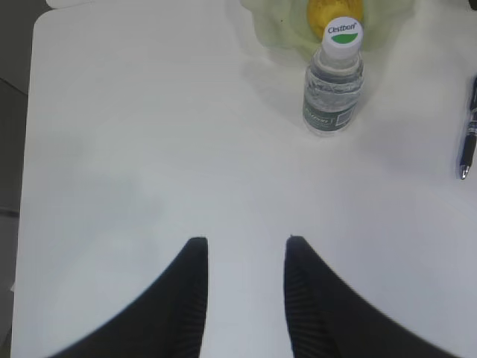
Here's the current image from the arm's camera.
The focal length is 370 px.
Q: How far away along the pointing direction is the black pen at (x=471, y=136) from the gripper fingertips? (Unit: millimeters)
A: 314 millimeters from the fingertips.
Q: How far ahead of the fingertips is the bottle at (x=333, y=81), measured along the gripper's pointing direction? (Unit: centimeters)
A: 25.2 centimeters along the approach axis.
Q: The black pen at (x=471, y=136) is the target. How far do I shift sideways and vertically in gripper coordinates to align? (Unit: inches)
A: It's 10.5 inches to the right and 1.9 inches down in the gripper's frame.
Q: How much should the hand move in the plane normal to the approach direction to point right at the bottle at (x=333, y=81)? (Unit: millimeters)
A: To line the gripper up with the bottle at (x=333, y=81) in its own frame, it should move 86 millimeters to the right and 24 millimeters up.
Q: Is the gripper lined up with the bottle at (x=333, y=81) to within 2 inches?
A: No.
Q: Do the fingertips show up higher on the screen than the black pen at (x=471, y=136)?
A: No.
